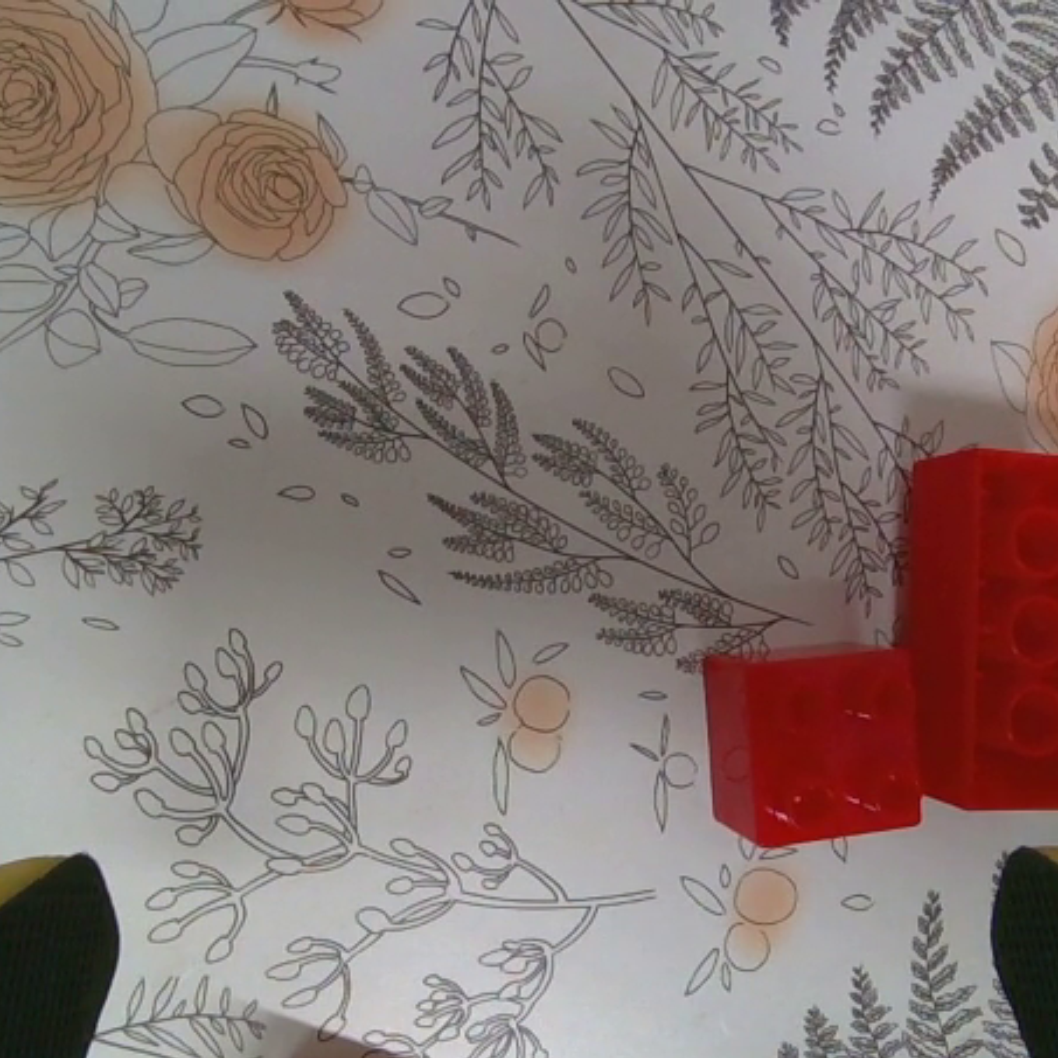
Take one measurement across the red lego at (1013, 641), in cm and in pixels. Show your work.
True span ≈ 6.3 cm
Edge pixels: (1010, 807), (1018, 455)
Span in the image = √((1018 - 1010)² + (807 - 455)²) = 352 px
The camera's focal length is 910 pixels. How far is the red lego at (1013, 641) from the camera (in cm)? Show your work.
Distance from the camera = focal length × true span / span in the image = 910 × 6.3 / 352 = 16.3 cm
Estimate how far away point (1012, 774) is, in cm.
16.2
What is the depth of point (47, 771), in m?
0.149
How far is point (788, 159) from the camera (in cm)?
17.9
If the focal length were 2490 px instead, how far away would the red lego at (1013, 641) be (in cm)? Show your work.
Distance from the camera = focal length × true span / span in the image = 2490 × 6.3 / 352 = 44.6 cm
